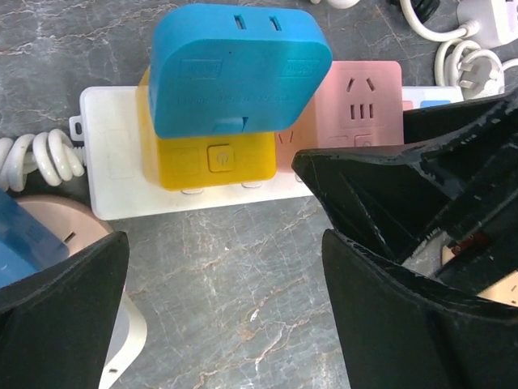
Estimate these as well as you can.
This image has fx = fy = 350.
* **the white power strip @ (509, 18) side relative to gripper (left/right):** right
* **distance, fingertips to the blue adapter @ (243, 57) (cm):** 7
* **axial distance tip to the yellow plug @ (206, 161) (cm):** 4
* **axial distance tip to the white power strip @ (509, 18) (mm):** 228
